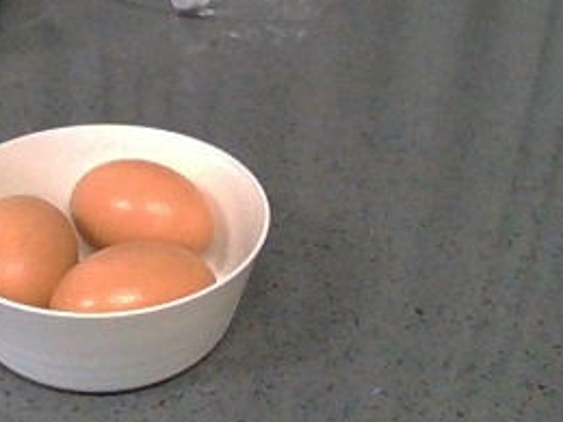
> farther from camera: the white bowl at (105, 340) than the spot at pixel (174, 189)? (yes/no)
no
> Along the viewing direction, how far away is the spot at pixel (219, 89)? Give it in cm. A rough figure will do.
~50 cm
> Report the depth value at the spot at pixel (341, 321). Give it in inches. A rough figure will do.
~13 in
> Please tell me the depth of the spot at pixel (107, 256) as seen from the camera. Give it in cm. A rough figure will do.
~28 cm
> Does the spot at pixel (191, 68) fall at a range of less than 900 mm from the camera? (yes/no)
yes
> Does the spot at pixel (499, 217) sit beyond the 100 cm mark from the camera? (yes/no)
no
